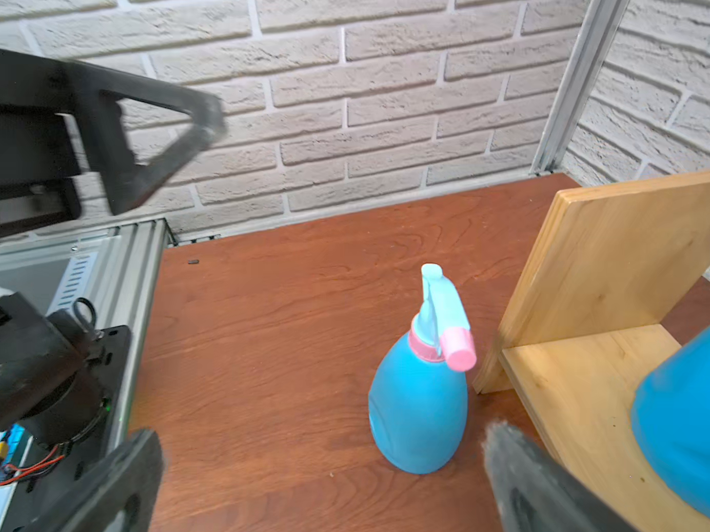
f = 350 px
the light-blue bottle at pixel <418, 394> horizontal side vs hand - Right.
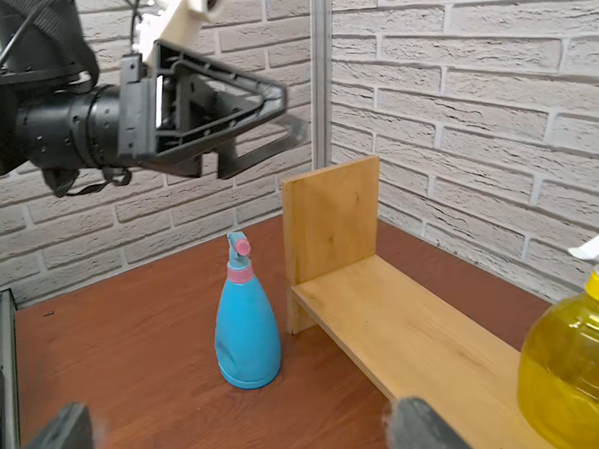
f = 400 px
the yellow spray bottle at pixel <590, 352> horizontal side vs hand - Right.
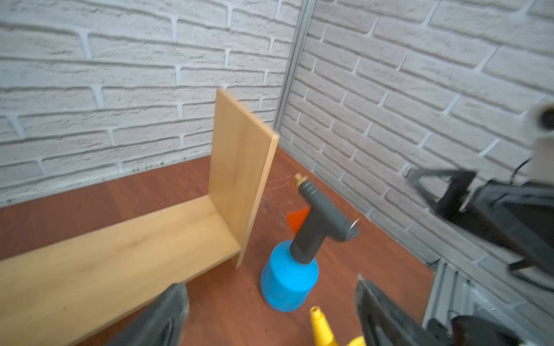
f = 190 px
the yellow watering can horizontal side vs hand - Right.
